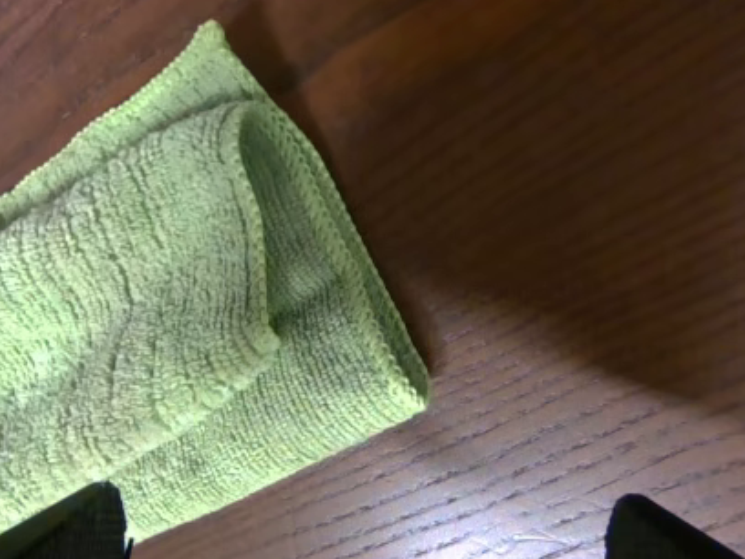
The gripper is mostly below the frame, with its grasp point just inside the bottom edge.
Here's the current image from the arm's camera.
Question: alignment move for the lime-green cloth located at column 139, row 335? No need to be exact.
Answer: 0.06 m left / 0.01 m up.

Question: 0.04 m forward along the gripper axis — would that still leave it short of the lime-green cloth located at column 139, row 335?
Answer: Yes.

